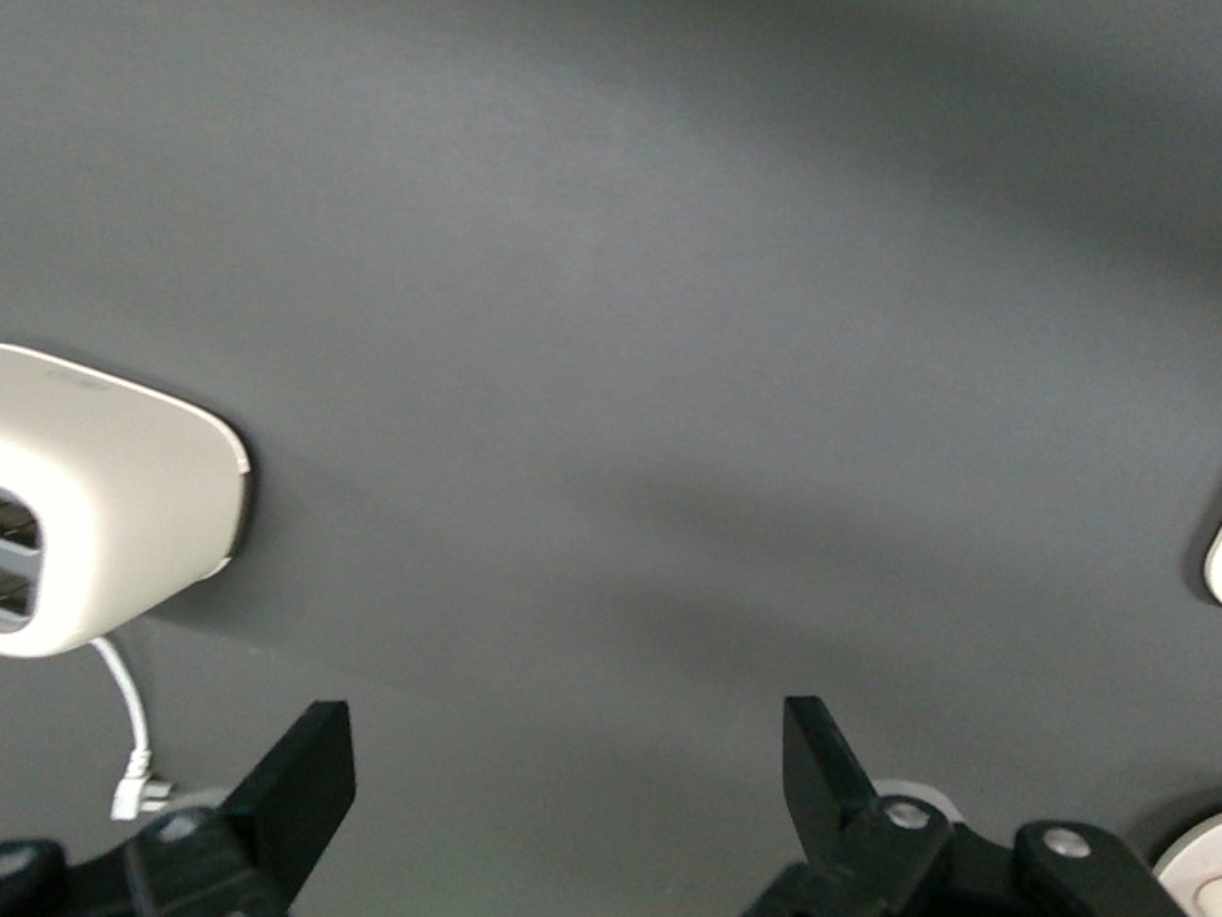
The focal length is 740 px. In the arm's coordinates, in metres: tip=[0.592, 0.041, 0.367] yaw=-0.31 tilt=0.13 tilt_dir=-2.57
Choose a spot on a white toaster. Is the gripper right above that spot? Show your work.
White toaster: at (105, 497)
Spot straight below the gripper: (644, 456)
Gap right in the picture ≈ -0.292 m
Gap up in the picture ≈ 0.004 m
Picture right, in the arm's axes = (cos(yaw), sin(yaw)) = (cos(-0.31), sin(-0.31)) = (0.952, -0.305)
Picture up, in the arm's axes = (-sin(yaw), cos(yaw)) = (0.305, 0.952)
Move = gap right × picture right + gap up × picture up = -0.292 × (0.952, -0.305) + 0.004 × (0.305, 0.952) = (-0.277, 0.093) m
Target = tip + move = (0.592, 0.041) + (-0.277, 0.093) = (0.315, 0.134) m
Length of the move = √((-0.277)² + 0.093²) = 0.292 m
Lined up (within 0.02 m)? 0.292 ≥ 0.02, so no
